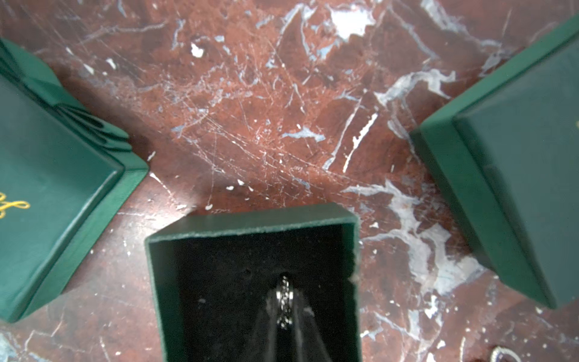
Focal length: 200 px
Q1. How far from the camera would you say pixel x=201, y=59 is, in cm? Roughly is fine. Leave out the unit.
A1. 10

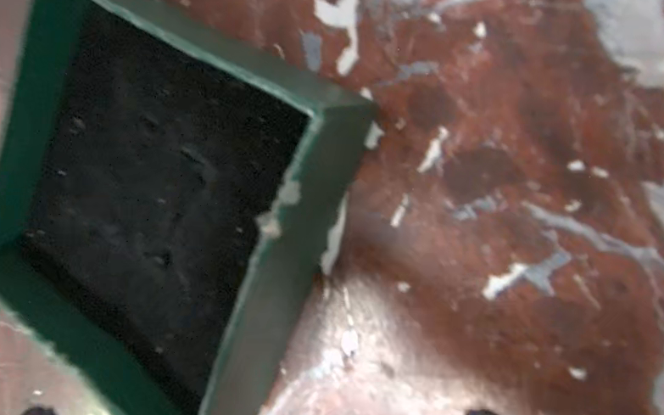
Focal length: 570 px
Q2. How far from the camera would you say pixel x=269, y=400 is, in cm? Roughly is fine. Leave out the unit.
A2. 15

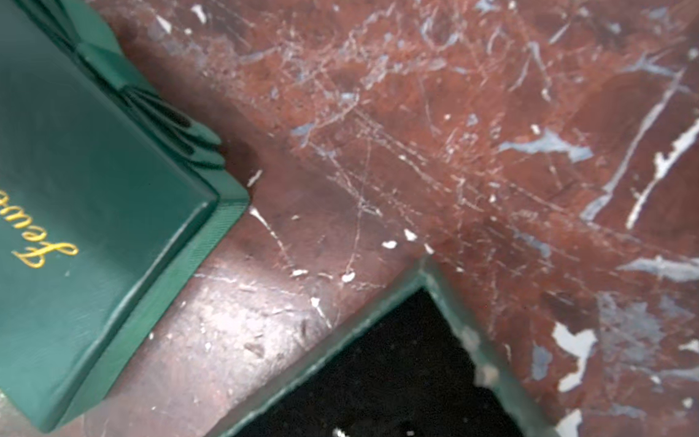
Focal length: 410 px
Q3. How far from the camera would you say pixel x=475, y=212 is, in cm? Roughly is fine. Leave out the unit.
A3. 11

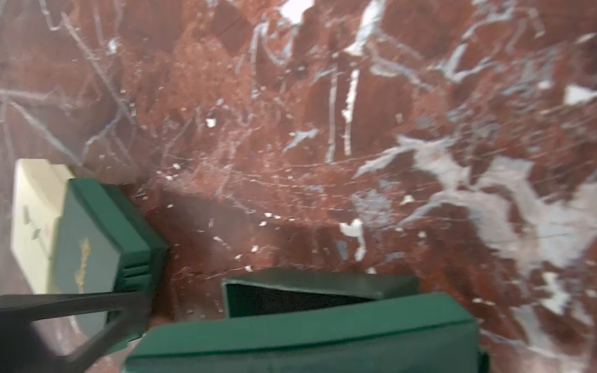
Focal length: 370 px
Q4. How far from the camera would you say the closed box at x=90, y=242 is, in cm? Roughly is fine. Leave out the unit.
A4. 25

